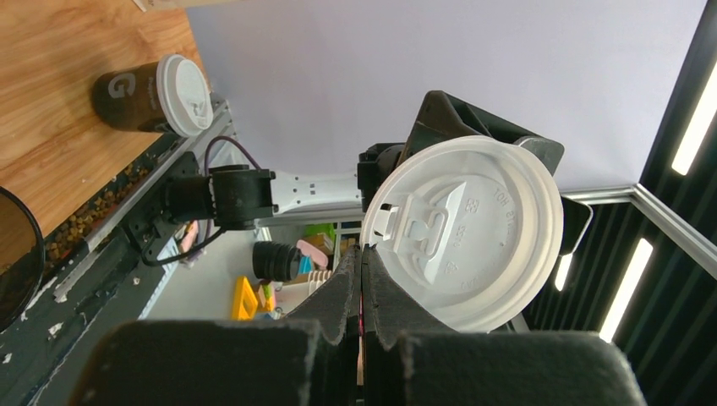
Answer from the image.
[request] I want to know how far the spot at pixel (x=49, y=284) is from the camera. Answer in cm. Roughly is fine.
[reply] 33cm.
[request] Tell me how far it is between the spot at pixel (x=676, y=123) and the spot at pixel (x=291, y=57). Answer in cm. Roughly is fine.
[reply] 250cm.
[request] The spot at pixel (x=663, y=359) is how far from the camera, in cm? Roughly is fine.
[reply] 261cm.
[request] please estimate depth for the spot at pixel (x=379, y=89)
Answer in cm. Roughly is fine.
[reply] 74cm.
[request] So how far away from us is the spot at pixel (x=291, y=57) in this picture, in cm? Roughly is fine.
[reply] 71cm.
[request] camera to the spot at pixel (x=676, y=123) distance pls
Answer in cm. Roughly is fine.
[reply] 217cm.
[request] Calculate the distance from the spot at pixel (x=379, y=89) to the spot at pixel (x=663, y=359). Answer in cm. Roughly is fine.
[reply] 314cm.
